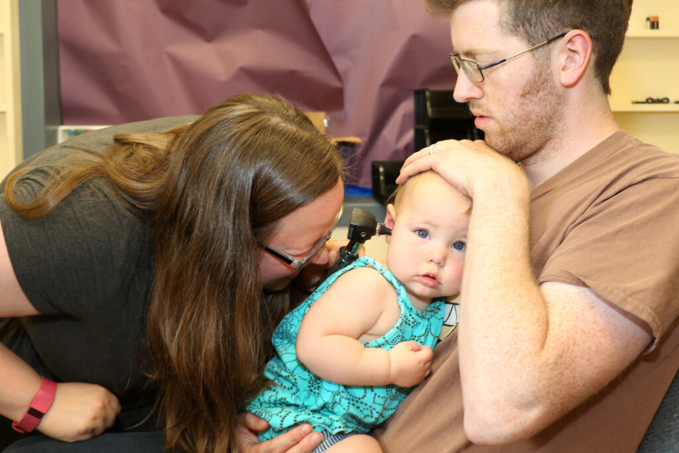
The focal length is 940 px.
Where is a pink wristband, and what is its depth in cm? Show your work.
Position in the image: (37, 406)
Endpoints: (21, 432), (53, 383)
Size in pixels = √((53 - 21)² + (432 - 383)²) = 59 px
Actual size ≈ 6.9 cm
Distance = focal length · actual size / size in pixels = 940 · 6.9 / 59 = 109.9 cm
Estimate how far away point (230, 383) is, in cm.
108.8
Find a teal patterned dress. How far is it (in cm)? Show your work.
Position in the image: (334, 396)
Endpoints: (259, 433), (443, 299)
Size in pixels = √((443 - 259)² + (433 - 299)²) = 228 px
Actual size ≈ 26.9 cm
Distance = focal length · actual size / size in pixels = 940 · 26.9 / 228 = 110.9 cm
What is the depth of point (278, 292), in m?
1.224
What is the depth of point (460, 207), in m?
1.055
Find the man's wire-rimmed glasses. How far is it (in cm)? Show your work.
Position in the image: (479, 69)
Endpoints: (455, 69), (567, 32)
Size in pixels = √((567 - 455)² + (69 - 32)²) = 118 px
Actual size ≈ 13.7 cm
Distance = focal length · actual size / size in pixels = 940 · 13.7 / 118 = 109.1 cm
